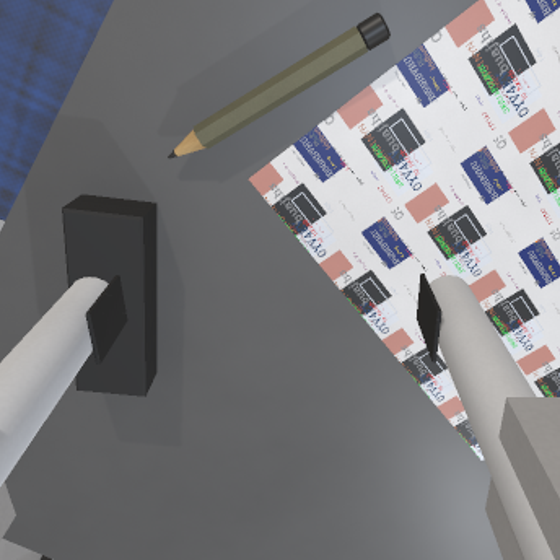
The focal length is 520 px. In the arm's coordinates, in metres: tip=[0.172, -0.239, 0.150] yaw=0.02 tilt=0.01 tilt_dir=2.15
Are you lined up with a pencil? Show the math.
Pencil: pixel (285, 85)
Spot straight below the gripper: (291, 179)
Gap right in the picture ≈ -0.001 m
Gap up in the picture ≈ 0.041 m
Picture right, in the arm's axes = (cos(yaw), sin(yaw)) = (cos(0.02), sin(0.02)) = (1.000, 0.020)
Picture up, in the arm's axes = (-sin(yaw), cos(yaw)) = (-0.020, 1.000)
Move = gap right × picture right + gap up × picture up = -0.001 × (1.000, 0.020) + 0.041 × (-0.020, 1.000) = (-0.002, 0.041) m
Goal = tip + move = (0.172, -0.239) + (-0.002, 0.041) = (0.170, -0.198) m
Distance to move = √((-0.002)² + 0.041²) = 0.041 m
Lined up (within 0.02 m)? 0.041 ≥ 0.02, so no
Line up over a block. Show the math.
Block: pixel (106, 253)
Spot straight below the gripper: (291, 179)
Gap right in the picture ≈ -0.079 m
Gap up in the picture ≈ -0.026 m
Picture right, in the arm's axes = (cos(yaw), sin(yaw)) = (cos(0.02), sin(0.02)) = (1.000, 0.020)
Picture up, in the arm's axes = (-sin(yaw), cos(yaw)) = (-0.020, 1.000)
Move = gap right × picture right + gap up × picture up = -0.079 × (1.000, 0.020) + (-0.026) × (-0.020, 1.000) = (-0.078, -0.028) m
Goal = tip + move = (0.172, -0.239) + (-0.078, -0.028) = (0.094, -0.267) m
Distance to move = √((-0.078)² + (-0.028)²) = 0.083 m
Already lined up (within 0.02 m)? 0.083 ≥ 0.02, so no
